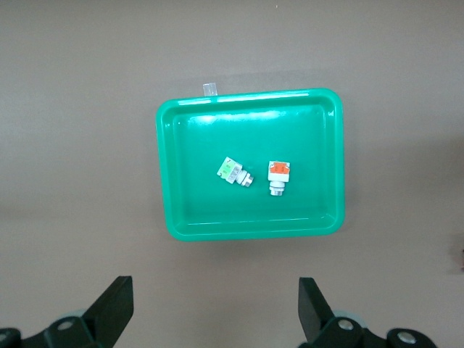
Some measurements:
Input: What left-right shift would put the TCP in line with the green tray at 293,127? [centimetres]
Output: Around 12 centimetres right.
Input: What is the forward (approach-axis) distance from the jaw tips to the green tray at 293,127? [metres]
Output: I'd say 0.37 metres.
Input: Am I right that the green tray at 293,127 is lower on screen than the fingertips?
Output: No.
